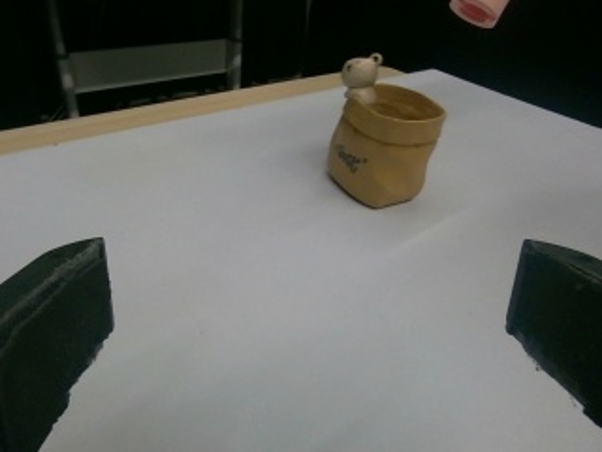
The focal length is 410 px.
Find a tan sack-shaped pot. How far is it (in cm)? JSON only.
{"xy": [384, 142], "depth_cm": 29.6}
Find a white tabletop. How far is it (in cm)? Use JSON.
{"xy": [251, 283], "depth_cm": 25.7}
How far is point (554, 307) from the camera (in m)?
0.074
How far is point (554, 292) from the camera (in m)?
0.073
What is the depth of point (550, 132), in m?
0.501
